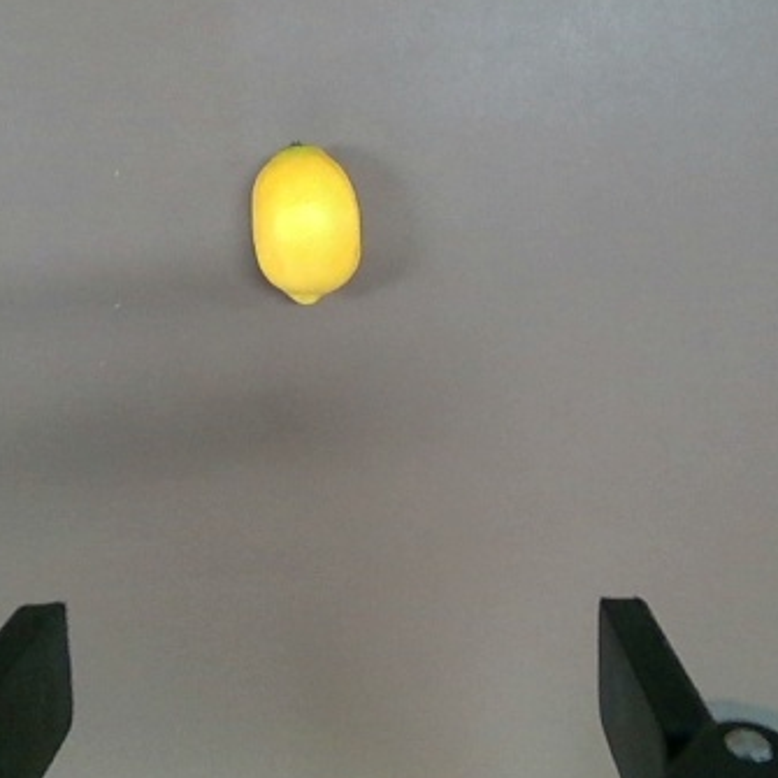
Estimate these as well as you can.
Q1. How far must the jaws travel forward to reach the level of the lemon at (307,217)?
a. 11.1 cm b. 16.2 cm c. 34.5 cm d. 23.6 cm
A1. c. 34.5 cm

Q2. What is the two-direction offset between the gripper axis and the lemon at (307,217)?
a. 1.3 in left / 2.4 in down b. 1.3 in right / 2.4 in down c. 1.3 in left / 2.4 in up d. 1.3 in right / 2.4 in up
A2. c. 1.3 in left / 2.4 in up

